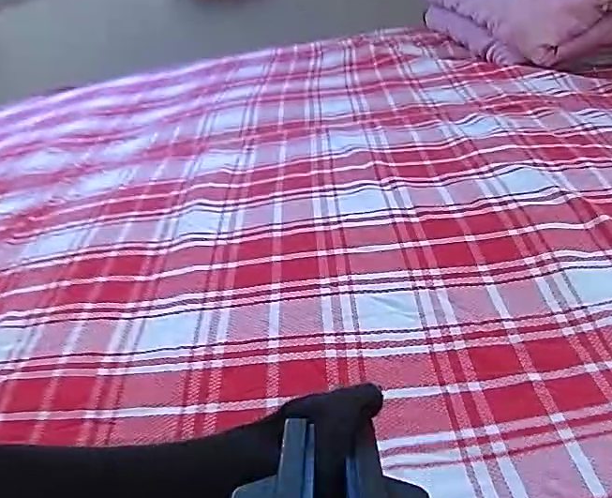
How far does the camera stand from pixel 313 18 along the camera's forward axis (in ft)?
6.732

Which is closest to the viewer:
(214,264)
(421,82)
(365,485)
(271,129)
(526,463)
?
(365,485)

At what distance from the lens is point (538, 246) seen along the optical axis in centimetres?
44.7

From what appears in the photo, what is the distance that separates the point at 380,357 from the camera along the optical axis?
374 millimetres

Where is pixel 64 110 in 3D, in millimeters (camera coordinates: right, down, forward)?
(-535, -312, 1175)

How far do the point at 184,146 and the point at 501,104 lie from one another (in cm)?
44.3

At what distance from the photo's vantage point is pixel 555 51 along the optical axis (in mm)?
831

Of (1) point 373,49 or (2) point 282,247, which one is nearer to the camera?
(2) point 282,247

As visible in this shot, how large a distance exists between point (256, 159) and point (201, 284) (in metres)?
0.271

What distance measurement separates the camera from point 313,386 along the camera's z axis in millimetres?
357

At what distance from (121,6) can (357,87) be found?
1.560 meters

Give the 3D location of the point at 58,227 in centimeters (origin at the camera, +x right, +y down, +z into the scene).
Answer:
(-28.7, -2.8, 62.6)

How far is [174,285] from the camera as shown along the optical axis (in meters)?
0.482

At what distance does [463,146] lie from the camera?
0.636 meters

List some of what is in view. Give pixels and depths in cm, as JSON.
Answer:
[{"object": "red-and-white plaid cotton sheet", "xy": [407, 237], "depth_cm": 49.2}, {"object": "folded pink floral quilt", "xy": [558, 4], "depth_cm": 83.0}]

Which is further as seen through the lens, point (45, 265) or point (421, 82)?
point (421, 82)

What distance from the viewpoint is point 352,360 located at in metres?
0.374

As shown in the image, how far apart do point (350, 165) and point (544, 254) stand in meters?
0.265
